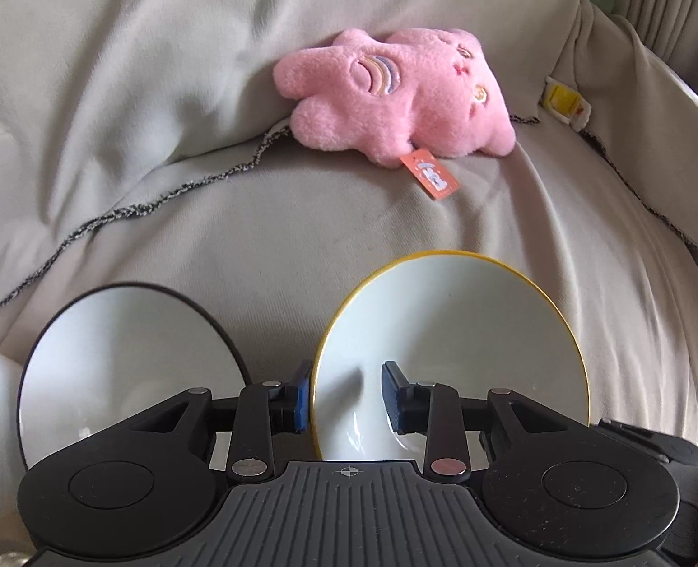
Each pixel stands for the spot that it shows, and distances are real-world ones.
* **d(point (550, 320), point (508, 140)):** 25 centimetres.
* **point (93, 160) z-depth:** 21 centimetres.
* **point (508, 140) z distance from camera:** 31 centimetres.
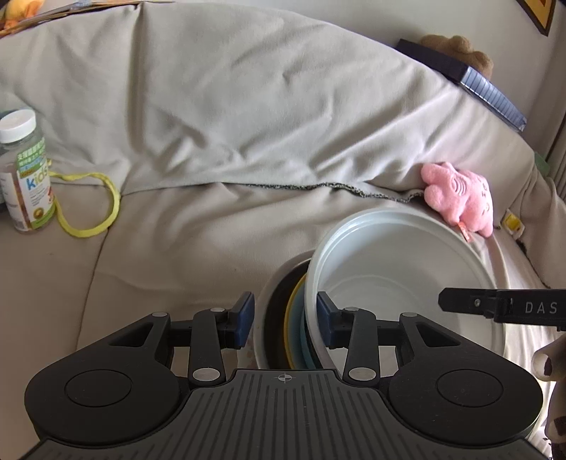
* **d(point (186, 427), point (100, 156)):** 47 centimetres.
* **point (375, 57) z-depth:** 34 centimetres.
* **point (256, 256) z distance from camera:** 31 centimetres.
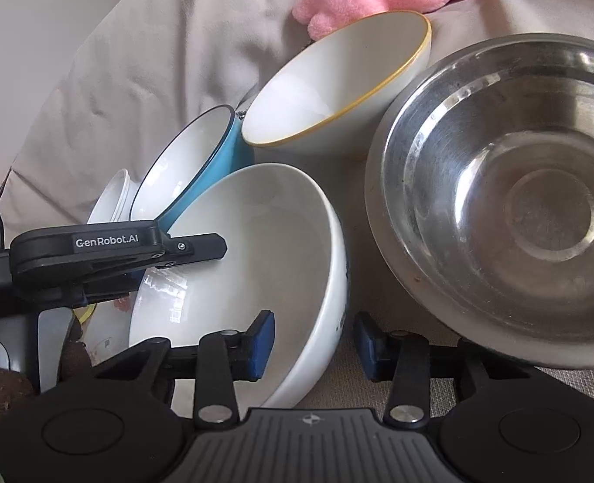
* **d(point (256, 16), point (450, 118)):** 35 centimetres.
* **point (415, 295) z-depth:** 10 centimetres.
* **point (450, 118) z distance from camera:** 15 centimetres.
